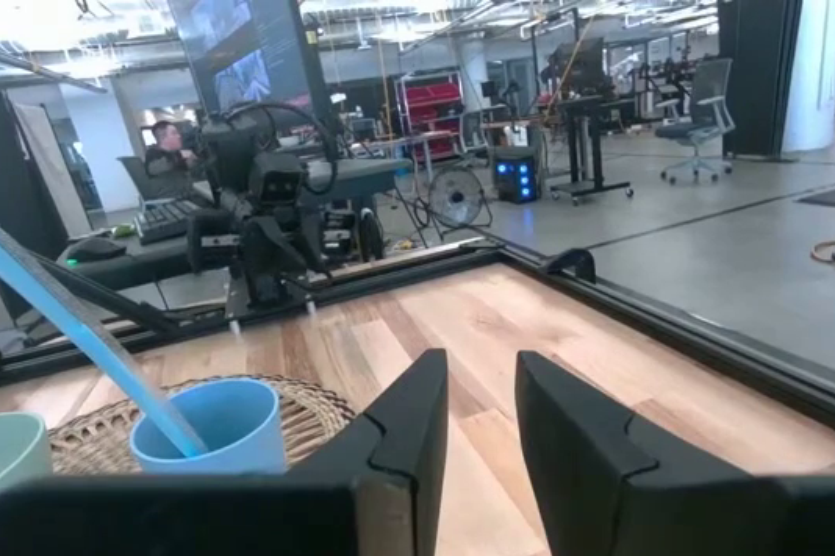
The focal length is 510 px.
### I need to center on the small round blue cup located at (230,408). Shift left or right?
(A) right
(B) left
(B)

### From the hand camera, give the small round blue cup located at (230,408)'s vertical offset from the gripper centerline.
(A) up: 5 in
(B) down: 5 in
(B)

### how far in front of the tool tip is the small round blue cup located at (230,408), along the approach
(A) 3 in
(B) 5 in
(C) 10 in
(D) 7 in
(D)

